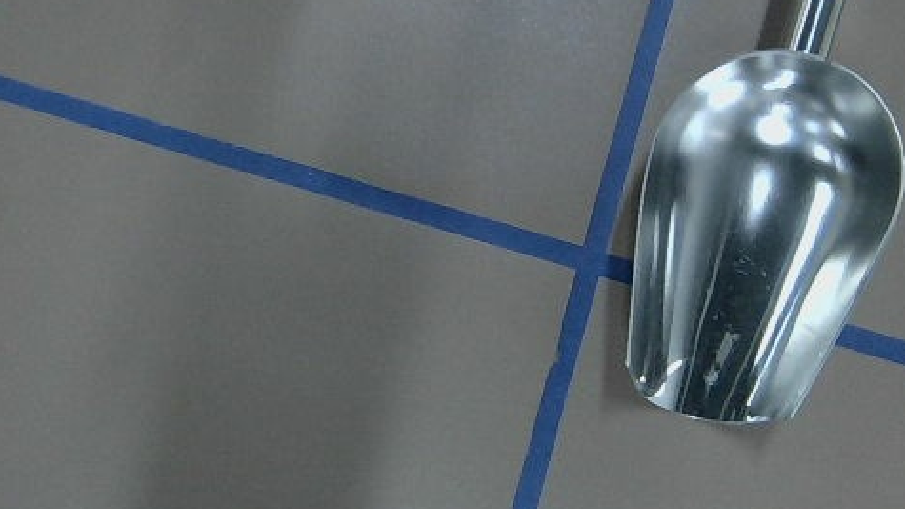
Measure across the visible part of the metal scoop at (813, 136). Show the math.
Actual span ≈ 8.2 cm
Opposite edges: (702, 80), (901, 180)
Apparent span = √((901 − 702)² + (180 − 80)²) = 223 px
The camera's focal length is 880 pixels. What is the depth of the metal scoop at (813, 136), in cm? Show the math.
Depth = focal length × actual span ÷ apparent span = 880 × 8.2 ÷ 223 = 32.4 cm
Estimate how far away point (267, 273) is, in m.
0.36
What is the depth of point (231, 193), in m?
0.37
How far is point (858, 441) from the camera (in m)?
0.36
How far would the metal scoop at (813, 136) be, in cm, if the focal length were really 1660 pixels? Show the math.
Depth = focal length × actual span ÷ apparent span = 1660 × 8.2 ÷ 223 = 61.0 cm
